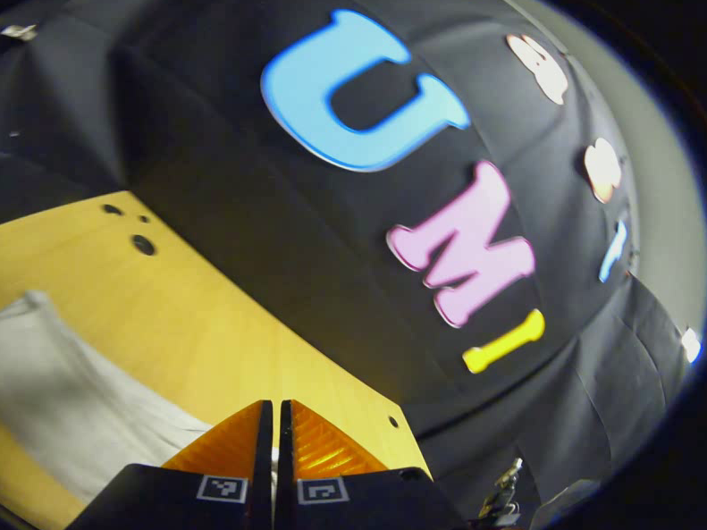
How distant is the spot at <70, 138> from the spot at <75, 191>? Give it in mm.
138 millimetres
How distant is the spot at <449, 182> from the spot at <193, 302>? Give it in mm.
508 millimetres
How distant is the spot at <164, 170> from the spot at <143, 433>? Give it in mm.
523 millimetres
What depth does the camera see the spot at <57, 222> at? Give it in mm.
246 millimetres
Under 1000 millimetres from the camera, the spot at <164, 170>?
yes
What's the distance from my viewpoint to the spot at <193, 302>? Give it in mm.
436 millimetres
